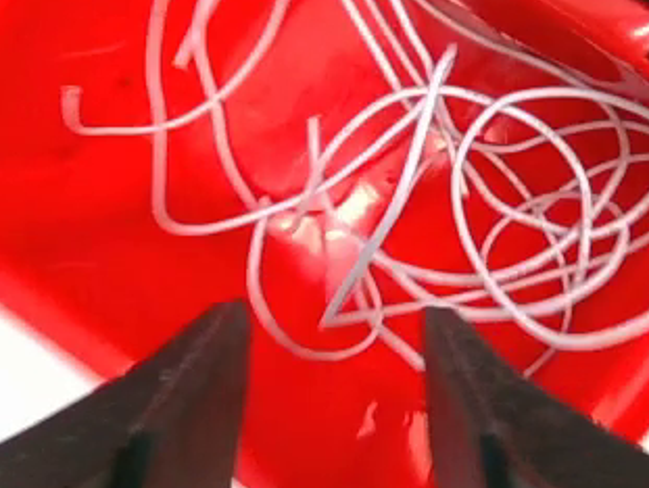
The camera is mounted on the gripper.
* **d(point (94, 199), point (251, 26)) (mm):** 64
* **point (618, 113) distance to camera (mm):** 207
* **lens-to-point (59, 315) distance (mm):** 171
* **point (251, 26) camera range (mm):** 228
